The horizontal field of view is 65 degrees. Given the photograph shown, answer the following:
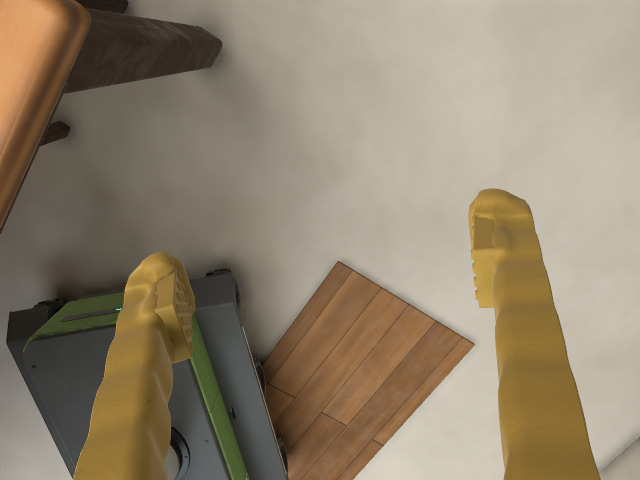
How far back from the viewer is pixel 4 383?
4.159 ft

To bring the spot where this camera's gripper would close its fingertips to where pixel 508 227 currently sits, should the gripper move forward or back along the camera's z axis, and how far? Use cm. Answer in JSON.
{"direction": "back", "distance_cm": 3.0}

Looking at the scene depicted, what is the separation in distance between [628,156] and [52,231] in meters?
1.26

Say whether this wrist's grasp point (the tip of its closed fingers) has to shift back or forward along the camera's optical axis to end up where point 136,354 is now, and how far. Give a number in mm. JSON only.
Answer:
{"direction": "back", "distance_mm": 54}

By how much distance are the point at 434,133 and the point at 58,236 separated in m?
0.86

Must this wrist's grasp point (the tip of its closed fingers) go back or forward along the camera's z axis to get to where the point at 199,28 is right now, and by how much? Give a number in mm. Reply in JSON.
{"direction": "forward", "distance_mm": 741}

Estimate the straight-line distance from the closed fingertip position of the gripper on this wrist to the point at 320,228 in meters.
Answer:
0.93

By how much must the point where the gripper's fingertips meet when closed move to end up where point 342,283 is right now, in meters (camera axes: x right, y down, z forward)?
(0.050, 0.096, 0.972)

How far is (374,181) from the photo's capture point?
41.97 inches

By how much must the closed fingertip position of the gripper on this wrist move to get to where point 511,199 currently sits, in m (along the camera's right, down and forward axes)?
(0.056, -0.017, -0.021)

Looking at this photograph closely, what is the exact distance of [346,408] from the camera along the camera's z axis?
4.180ft

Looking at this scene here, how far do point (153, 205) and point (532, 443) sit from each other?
3.603 ft

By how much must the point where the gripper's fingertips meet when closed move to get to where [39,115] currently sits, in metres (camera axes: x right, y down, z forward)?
(-0.178, -0.082, 0.138)

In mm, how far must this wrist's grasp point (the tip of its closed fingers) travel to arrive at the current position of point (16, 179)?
265

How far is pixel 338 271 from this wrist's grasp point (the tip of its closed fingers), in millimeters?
964

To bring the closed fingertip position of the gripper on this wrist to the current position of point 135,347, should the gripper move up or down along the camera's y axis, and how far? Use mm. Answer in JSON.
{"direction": "down", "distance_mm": 22}

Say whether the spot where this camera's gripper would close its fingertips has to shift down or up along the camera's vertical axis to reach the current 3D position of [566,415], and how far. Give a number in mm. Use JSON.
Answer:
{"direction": "down", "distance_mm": 22}

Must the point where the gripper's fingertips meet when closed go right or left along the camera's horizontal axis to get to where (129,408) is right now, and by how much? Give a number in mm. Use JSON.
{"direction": "left", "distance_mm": 40}

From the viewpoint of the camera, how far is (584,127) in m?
1.02

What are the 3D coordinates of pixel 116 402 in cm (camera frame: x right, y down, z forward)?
(-4.2, 3.3, 10.2)
